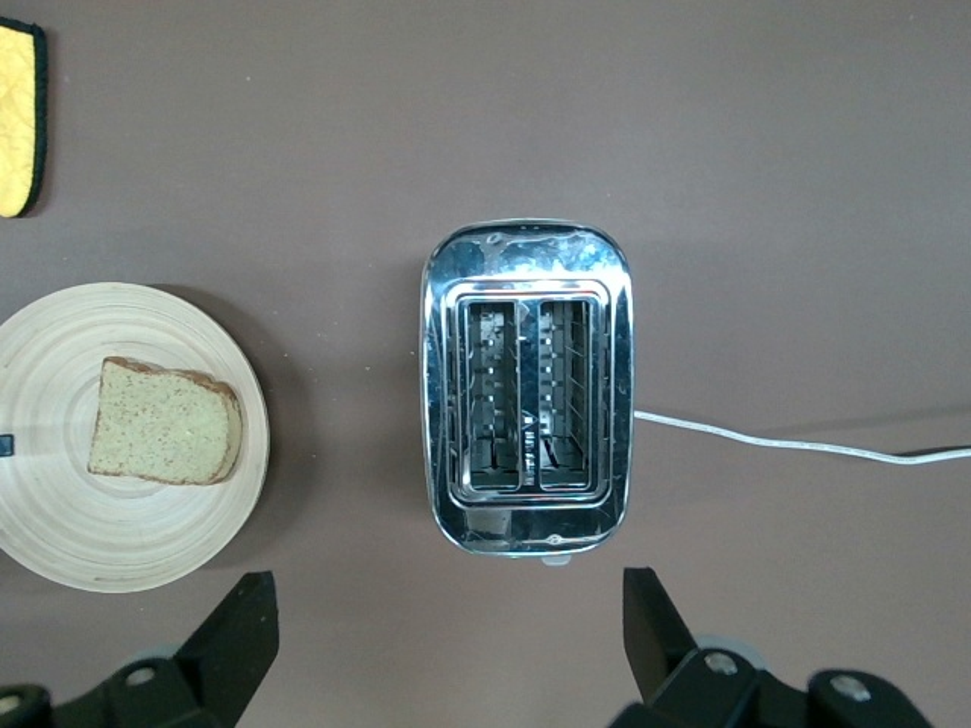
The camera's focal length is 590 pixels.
Operator: how long the toaster located at 525,387 is? A rough figure will do.
Robot: around 25 cm
Operator: Find the depth of the plate located at 91,531. A rough figure will do.
Robot: 60 cm or so.
Operator: Give me the width of the toast located at 161,422, please. A rough figure will do.
Robot: I'd put it at 14 cm.
Operator: So how far away from us is the toaster located at 525,387 in this picture? A rough figure will do.
Robot: It's about 43 cm away.
